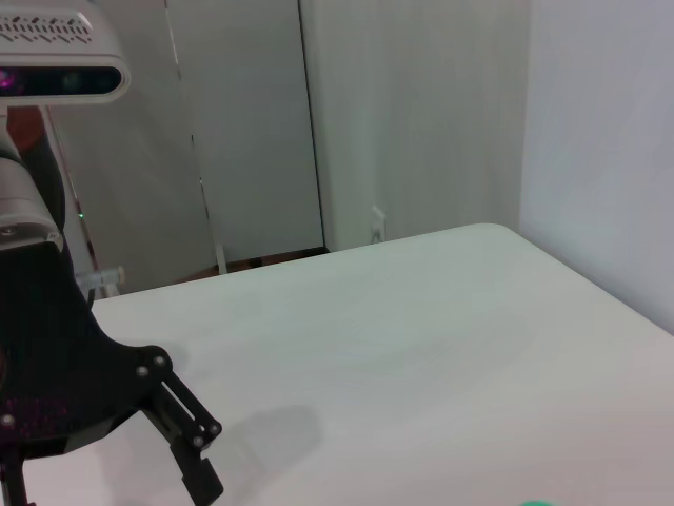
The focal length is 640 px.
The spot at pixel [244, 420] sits 45.7 centimeters from the camera.
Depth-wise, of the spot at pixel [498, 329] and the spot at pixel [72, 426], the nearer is the spot at pixel [72, 426].
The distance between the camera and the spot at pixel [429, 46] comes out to 110.1 centimeters.
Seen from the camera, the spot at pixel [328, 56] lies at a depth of 162.2 centimeters.
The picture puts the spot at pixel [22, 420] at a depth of 26.0 centimeters.
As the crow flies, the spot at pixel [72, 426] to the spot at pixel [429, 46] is 97.2 centimeters.
